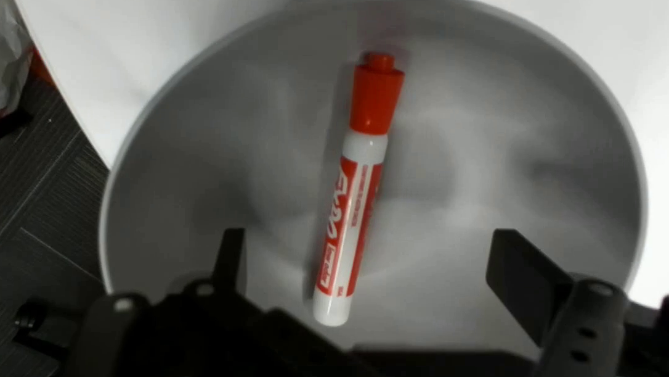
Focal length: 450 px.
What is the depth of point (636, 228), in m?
0.14
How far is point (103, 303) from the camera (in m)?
0.11
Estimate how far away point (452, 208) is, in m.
0.20
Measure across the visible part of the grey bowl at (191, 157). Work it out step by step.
Physical size ≈ 14.9 cm
Edge pixels: (117, 157), (645, 183)
Size in the image = sqrt((645 - 117)^2 + (183 - 157)^2) = 529 px
